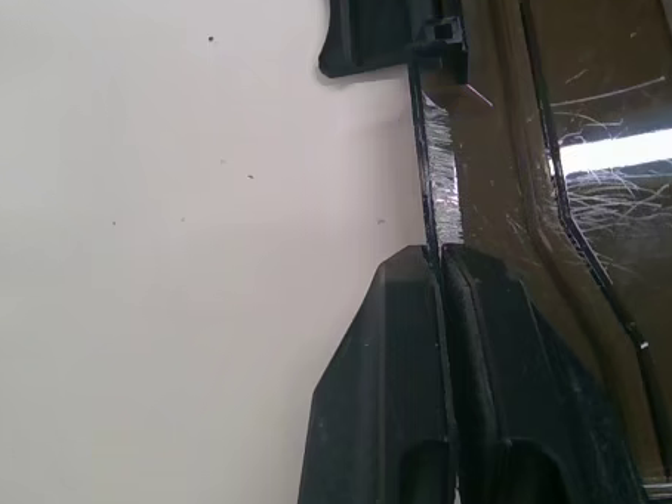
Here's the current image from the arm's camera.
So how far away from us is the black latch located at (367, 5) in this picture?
12.7 centimeters
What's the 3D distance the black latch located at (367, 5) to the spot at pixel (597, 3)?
4.9 centimeters
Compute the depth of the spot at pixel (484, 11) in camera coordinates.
11.6 centimeters
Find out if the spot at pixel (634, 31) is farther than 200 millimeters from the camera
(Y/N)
N
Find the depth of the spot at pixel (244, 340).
11.4 centimeters
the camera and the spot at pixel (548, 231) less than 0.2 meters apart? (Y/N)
Y
